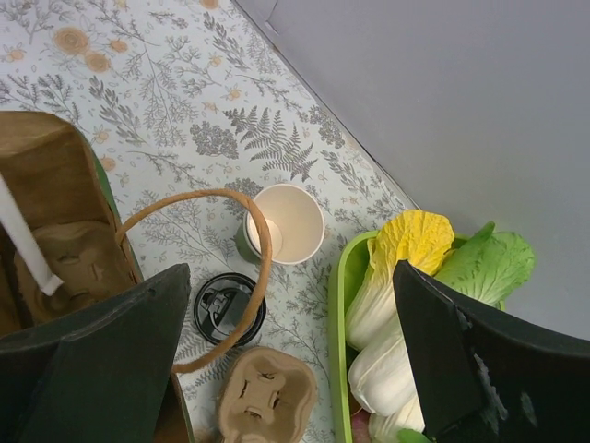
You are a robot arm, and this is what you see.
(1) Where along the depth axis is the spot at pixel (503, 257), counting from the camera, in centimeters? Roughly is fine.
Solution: 45 centimeters
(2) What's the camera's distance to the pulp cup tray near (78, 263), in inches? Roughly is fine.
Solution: 16 inches
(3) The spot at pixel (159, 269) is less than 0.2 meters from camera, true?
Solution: no
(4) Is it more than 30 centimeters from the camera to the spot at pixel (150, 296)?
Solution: no
